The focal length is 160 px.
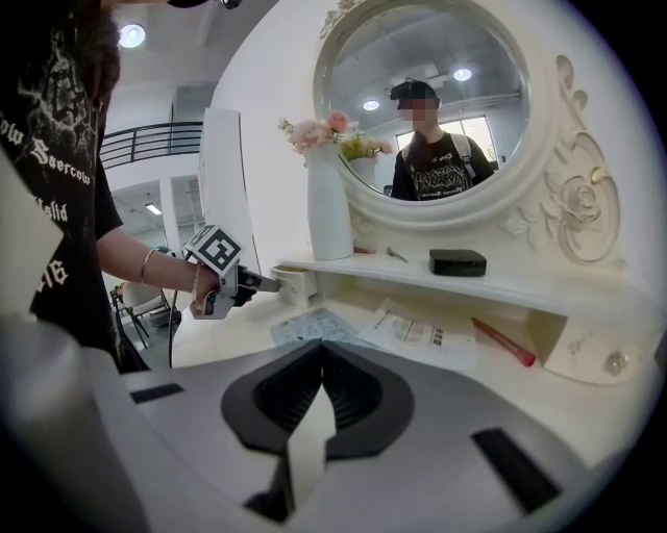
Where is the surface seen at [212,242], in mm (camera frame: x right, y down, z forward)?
(-191, -39, 218)

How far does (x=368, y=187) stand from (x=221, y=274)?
0.318m

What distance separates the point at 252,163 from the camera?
0.728m

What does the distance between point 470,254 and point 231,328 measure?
1.341 ft

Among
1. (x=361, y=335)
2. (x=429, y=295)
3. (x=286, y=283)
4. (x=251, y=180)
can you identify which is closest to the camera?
(x=361, y=335)

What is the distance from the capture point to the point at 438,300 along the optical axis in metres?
0.246

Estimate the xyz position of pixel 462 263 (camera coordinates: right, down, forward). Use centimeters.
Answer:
(14.9, -0.3, 14.8)

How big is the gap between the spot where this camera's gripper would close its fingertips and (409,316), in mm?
187

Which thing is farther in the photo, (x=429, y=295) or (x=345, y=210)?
(x=345, y=210)

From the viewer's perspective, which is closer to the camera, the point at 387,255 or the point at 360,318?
the point at 360,318

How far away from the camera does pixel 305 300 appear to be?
12.57 inches

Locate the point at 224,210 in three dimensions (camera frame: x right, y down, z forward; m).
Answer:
(-0.645, -0.339, 0.827)

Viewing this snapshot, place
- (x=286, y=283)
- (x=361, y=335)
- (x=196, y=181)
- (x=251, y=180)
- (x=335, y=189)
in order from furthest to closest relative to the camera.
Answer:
(x=196, y=181)
(x=251, y=180)
(x=286, y=283)
(x=335, y=189)
(x=361, y=335)

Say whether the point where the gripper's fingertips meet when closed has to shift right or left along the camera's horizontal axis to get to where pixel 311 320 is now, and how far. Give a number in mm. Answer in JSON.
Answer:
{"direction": "left", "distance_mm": 28}

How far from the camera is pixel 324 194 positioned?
287mm

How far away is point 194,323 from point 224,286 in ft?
0.610

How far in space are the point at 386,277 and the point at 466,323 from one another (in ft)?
0.485

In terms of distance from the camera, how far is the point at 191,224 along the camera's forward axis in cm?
290.0

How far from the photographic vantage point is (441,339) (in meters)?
0.173

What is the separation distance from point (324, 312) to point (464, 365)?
22.8 cm

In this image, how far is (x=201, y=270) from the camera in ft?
0.740

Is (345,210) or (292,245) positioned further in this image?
(292,245)

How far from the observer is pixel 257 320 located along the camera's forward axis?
11.43 inches

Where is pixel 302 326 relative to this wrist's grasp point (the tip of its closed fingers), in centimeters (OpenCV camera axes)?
(-4.0, 4.9, 14.9)

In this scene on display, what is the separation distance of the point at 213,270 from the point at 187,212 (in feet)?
13.816

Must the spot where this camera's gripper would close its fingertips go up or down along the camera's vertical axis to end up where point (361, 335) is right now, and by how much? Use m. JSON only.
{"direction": "down", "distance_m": 0.045}

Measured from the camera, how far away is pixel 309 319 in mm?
274
